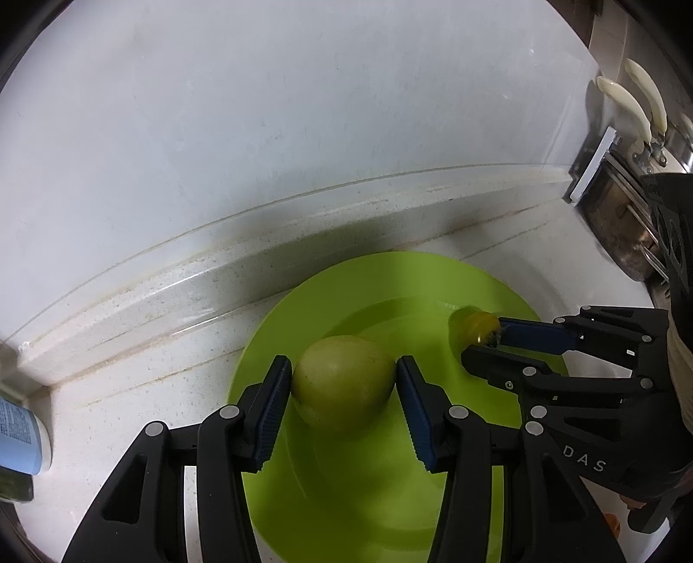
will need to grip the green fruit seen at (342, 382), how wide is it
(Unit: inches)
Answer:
Approx. 1.5 inches.
